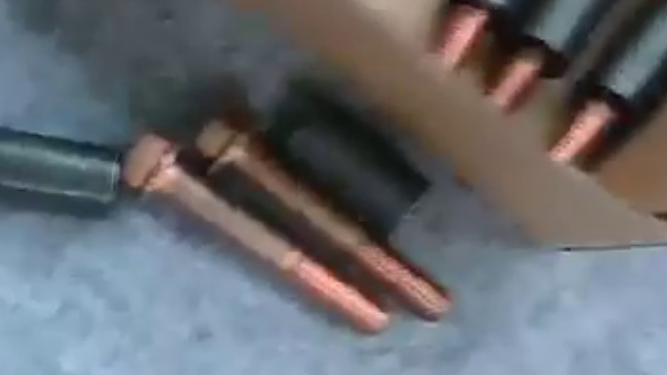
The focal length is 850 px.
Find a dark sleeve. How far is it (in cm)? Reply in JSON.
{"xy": [46, 167], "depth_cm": 21.0}
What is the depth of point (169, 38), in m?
0.226
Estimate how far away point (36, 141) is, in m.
0.213
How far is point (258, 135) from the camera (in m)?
0.218
